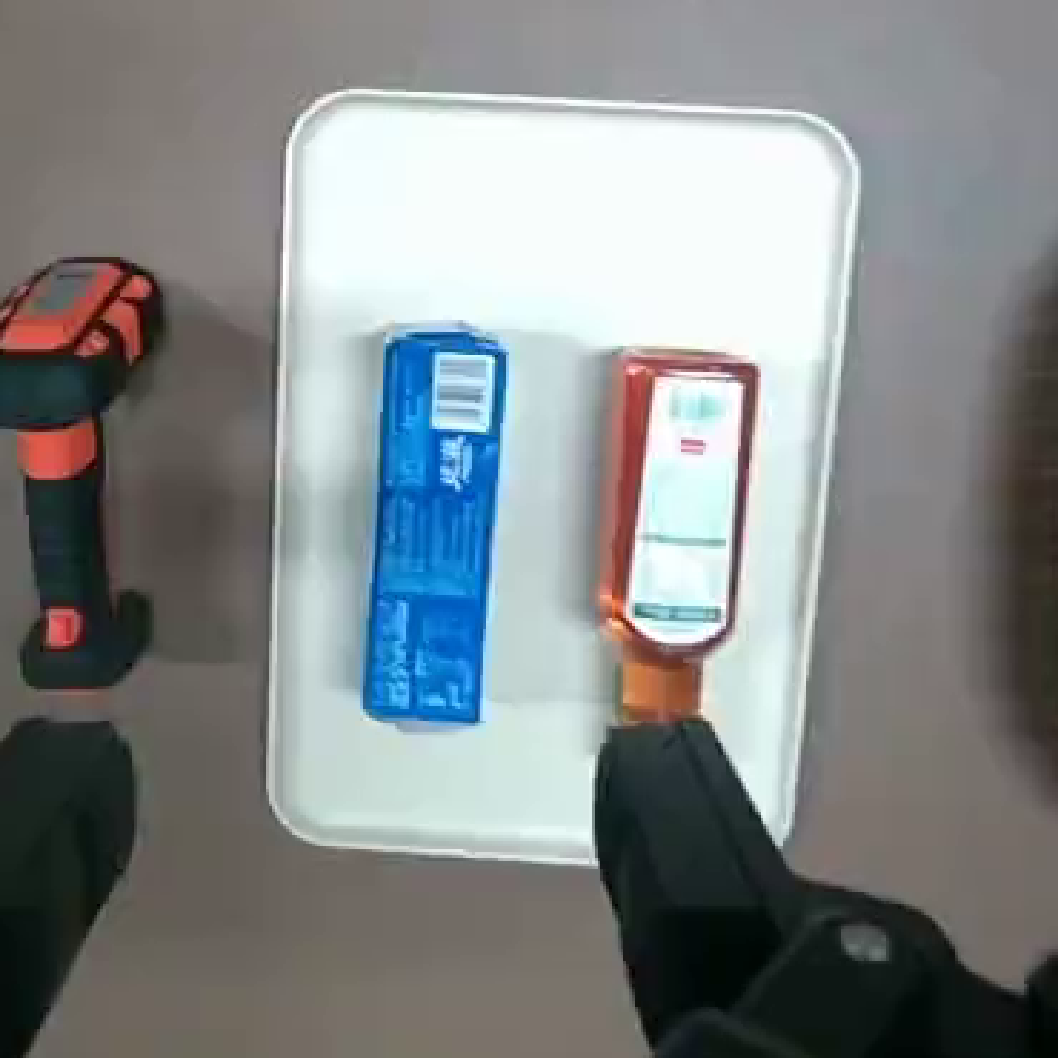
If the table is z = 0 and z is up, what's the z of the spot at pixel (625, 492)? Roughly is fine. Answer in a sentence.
Measured up from the table, the spot at pixel (625, 492) is at 0.05 meters.

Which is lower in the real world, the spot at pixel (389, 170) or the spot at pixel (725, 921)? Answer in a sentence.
Of the spot at pixel (389, 170) and the spot at pixel (725, 921), the spot at pixel (389, 170) is lower.

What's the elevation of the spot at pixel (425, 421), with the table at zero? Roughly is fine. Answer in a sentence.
Relative to the table, the height of the spot at pixel (425, 421) is 0.06 meters.

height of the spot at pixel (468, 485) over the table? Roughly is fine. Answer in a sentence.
Relative to the table, the height of the spot at pixel (468, 485) is 0.06 meters.

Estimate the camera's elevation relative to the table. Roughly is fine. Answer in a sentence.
The camera is 0.53 meters above the table.

